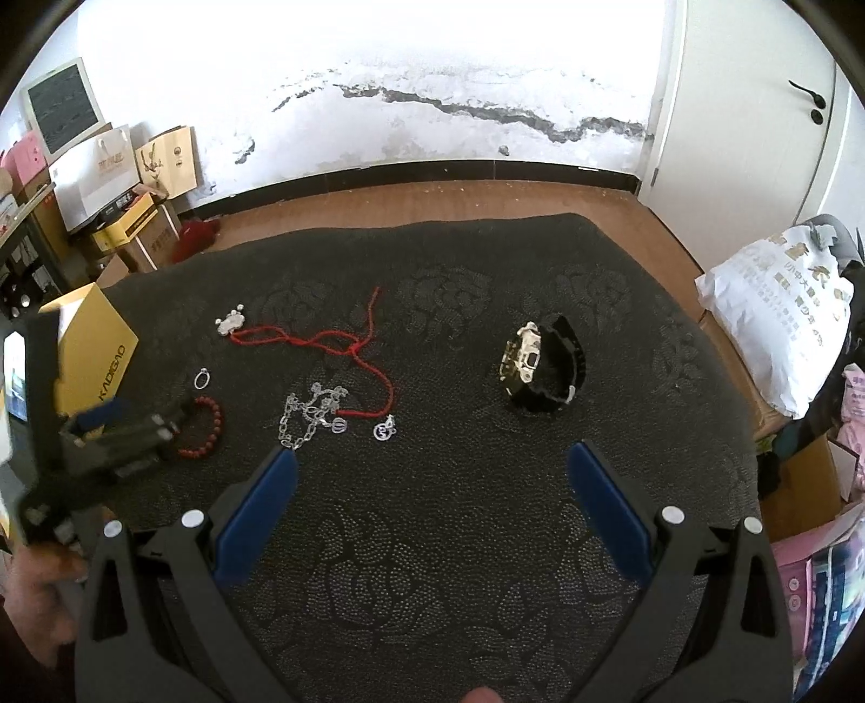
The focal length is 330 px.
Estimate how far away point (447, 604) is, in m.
0.164
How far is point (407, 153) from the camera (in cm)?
130.9
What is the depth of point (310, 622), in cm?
15.2
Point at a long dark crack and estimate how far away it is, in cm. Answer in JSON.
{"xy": [506, 115], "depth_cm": 117.1}
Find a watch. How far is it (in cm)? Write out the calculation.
Location: (557, 340)
Edge pixels: (524, 326), (561, 408)
Span in pixels = √((561 − 524)² + (408 − 326)²) = 90 px
True span ≈ 6.5 cm
Distance = focal length × true span ÷ span in pixels = 330 × 6.5 ÷ 90 = 23.8 cm
